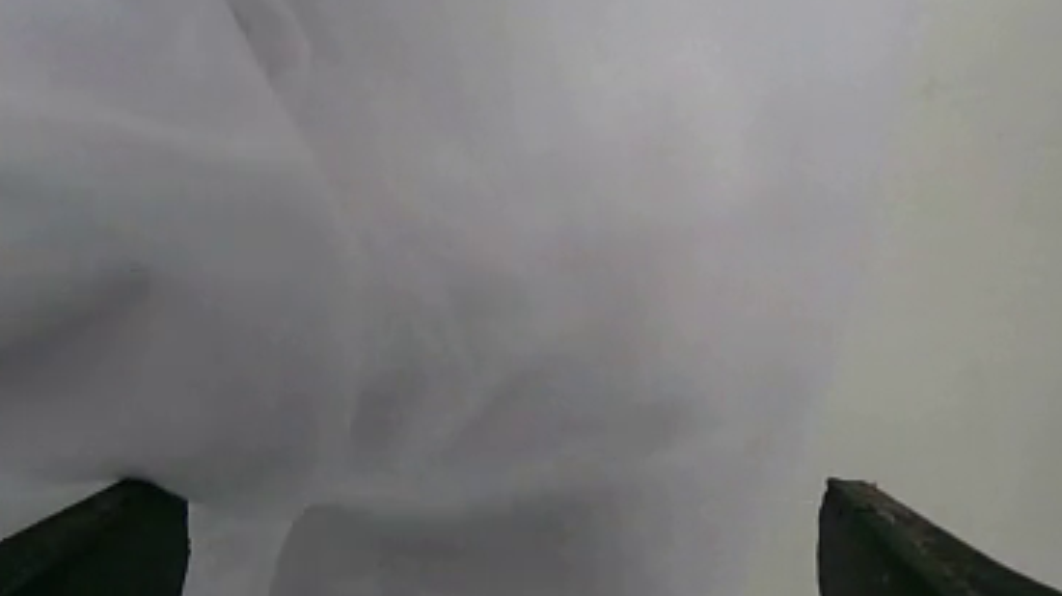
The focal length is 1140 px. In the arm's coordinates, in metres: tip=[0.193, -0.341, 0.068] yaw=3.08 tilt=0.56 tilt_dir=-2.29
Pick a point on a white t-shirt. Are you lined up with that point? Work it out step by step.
White t-shirt: at (316, 102)
Going straight down, the gripper lands at: (400, 354)
Gap right in the picture: about -0.011 m
Gap up in the picture: about 0.043 m
Picture right, in the arm's axes = (cos(yaw), sin(yaw)) = (cos(3.08), sin(3.08)) = (-0.998, 0.062)
Picture up, in the arm's axes = (-sin(yaw), cos(yaw)) = (-0.062, -0.998)
Move = gap right * picture right + gap up * picture up = -0.011 * (-0.998, 0.062) + 0.043 * (-0.062, -0.998) = (0.008, -0.044) m
Target = tip + move = (0.193, -0.341) + (0.008, -0.044) = (0.201, -0.385) m
Distance to move = sqrt(0.008^2 + (-0.044)^2) = 0.045 m
Lined up (within 0.02 m)? 0.045 >= 0.02, so no
